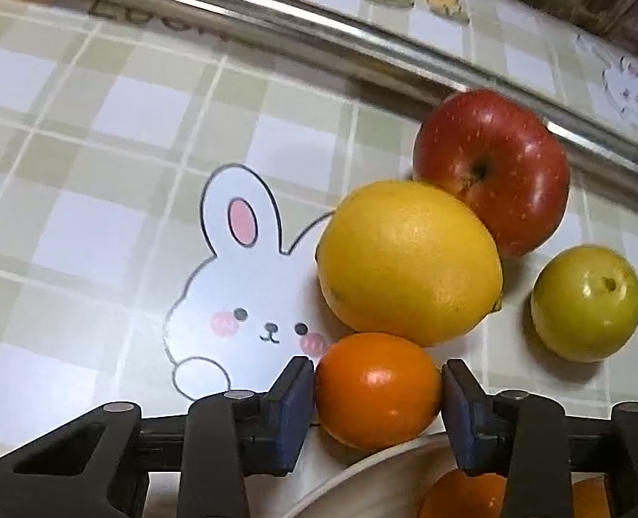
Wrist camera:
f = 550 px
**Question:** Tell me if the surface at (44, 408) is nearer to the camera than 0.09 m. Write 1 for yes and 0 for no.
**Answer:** 0

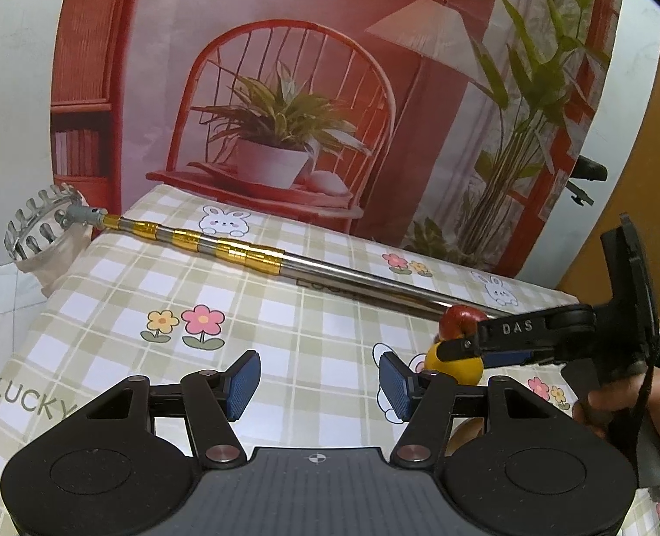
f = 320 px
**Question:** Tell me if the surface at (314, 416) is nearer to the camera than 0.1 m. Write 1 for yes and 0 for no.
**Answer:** 0

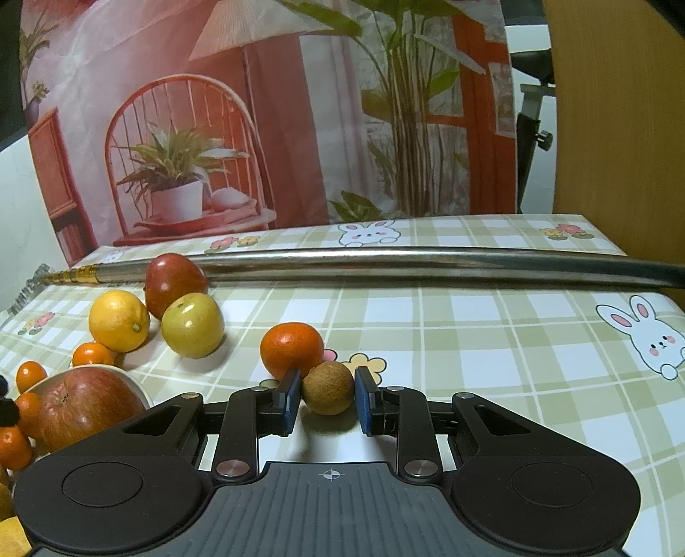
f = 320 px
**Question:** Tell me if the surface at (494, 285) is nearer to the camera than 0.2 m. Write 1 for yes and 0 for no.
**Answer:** 0

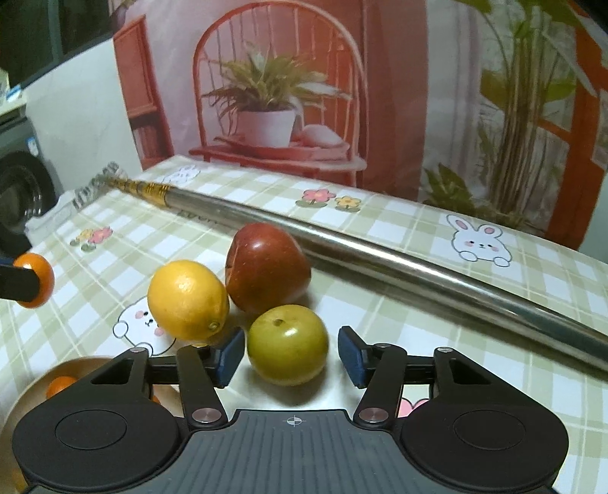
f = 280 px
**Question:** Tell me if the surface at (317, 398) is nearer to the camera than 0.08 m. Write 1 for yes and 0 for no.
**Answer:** 0

